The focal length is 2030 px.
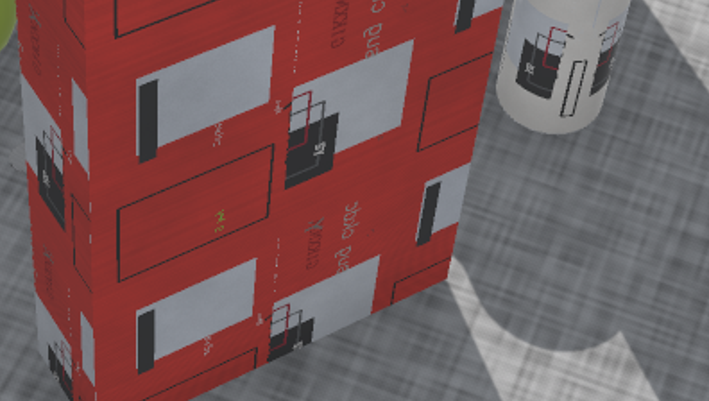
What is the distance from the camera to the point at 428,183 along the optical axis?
85.7 centimetres

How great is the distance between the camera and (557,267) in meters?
0.940

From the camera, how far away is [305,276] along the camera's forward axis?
856mm

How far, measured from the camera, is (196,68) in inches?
27.90

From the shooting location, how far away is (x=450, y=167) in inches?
33.74

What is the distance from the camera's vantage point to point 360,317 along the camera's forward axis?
910 mm

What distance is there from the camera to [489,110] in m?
0.997

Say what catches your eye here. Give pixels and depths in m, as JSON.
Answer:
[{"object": "box", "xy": [253, 63], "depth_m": 0.725}]

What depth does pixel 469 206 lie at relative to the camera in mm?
958
